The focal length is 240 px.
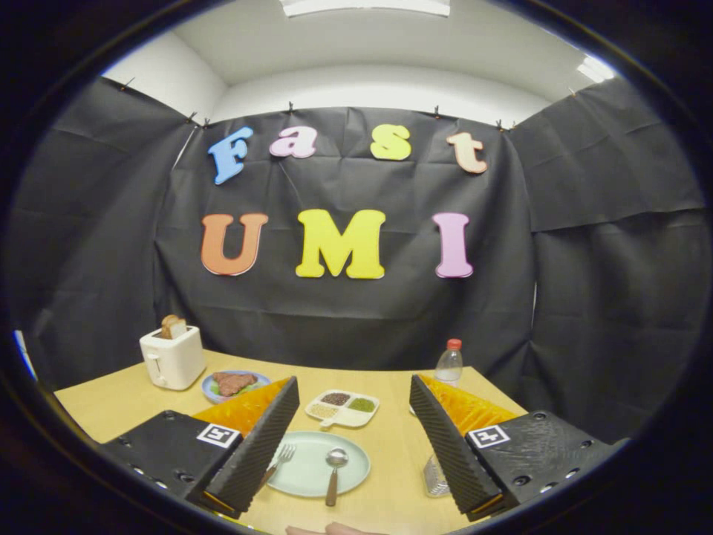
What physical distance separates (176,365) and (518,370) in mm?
1313

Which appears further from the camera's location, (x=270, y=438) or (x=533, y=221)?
(x=533, y=221)

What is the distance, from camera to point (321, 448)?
1.034 feet

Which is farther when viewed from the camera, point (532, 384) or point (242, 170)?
point (242, 170)

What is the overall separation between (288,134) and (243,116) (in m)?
0.454

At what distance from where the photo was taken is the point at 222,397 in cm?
42.9

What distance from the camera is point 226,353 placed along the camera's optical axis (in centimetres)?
86.0

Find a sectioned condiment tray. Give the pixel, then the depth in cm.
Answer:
(341,409), 48.0 cm

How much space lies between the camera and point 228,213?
95.9 cm

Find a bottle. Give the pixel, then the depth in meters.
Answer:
[450,364], 0.453 meters

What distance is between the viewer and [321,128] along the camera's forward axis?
1.047 metres

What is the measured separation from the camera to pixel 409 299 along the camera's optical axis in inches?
36.52

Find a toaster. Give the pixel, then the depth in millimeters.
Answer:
(172,358), 414 millimeters

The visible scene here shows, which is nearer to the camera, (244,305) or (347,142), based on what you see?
(244,305)

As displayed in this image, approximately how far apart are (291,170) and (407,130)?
25.86 inches

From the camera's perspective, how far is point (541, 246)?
846 mm

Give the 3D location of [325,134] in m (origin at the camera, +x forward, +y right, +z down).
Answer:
(1.041, -0.162, -0.785)

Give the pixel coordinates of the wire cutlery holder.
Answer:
[434, 475]

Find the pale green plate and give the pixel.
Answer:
(307, 475)

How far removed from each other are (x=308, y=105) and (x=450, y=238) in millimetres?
1198

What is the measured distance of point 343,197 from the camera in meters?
0.997

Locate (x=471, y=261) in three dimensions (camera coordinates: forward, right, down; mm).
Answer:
(955, 499, -30)
